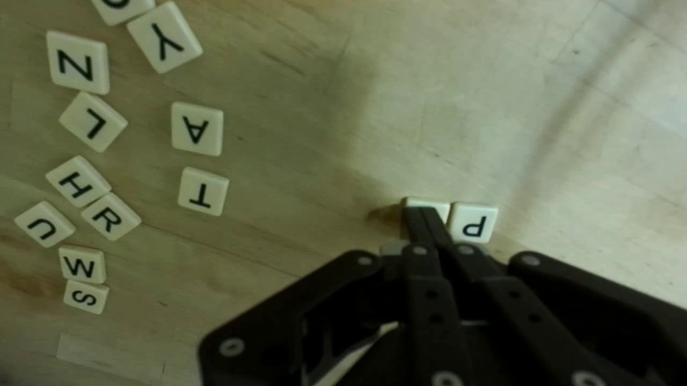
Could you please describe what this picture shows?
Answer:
A gripper reaches over a pale wooden surface where small cream tiles marked with dark letters are scattered.
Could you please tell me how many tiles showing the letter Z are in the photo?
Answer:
There is one tile showing the letter Z.
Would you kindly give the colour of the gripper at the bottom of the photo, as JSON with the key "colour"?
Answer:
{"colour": "black"}
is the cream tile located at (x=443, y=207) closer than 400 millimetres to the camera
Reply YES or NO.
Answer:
YES.
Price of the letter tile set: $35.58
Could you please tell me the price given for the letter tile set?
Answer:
The price given for the letter tile set is $35.58.
